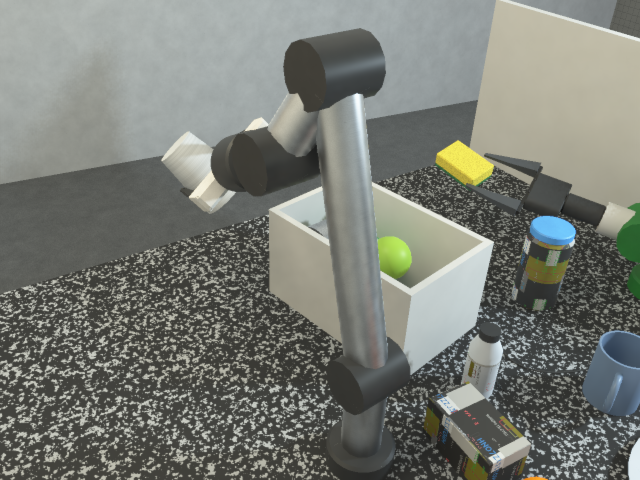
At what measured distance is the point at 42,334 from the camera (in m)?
1.01

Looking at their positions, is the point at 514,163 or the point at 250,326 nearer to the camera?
the point at 250,326

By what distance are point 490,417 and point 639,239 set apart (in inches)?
18.52

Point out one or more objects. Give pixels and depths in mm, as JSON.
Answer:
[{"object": "box", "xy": [474, 435], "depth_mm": 791}, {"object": "jar", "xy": [543, 263], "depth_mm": 1048}]

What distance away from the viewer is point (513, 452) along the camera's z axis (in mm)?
772

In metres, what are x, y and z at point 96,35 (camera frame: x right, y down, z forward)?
(-0.902, -0.826, 2.555)

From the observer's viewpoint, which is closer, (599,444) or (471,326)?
(599,444)

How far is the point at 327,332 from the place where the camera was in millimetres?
1040

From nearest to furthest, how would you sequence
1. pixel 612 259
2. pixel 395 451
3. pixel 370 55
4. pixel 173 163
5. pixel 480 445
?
pixel 370 55 → pixel 480 445 → pixel 395 451 → pixel 173 163 → pixel 612 259

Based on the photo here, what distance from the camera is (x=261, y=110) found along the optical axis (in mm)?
3075

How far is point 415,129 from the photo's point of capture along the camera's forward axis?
3308mm

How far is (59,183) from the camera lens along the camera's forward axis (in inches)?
106.42

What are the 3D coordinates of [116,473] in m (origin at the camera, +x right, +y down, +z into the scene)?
(-0.259, 0.298, 0.807)

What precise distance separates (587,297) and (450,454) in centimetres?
47.9

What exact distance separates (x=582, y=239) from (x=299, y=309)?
2.072 ft

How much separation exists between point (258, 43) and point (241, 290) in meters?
2.03

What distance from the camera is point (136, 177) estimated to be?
277.1 cm

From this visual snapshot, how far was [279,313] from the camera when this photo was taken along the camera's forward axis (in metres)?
1.08
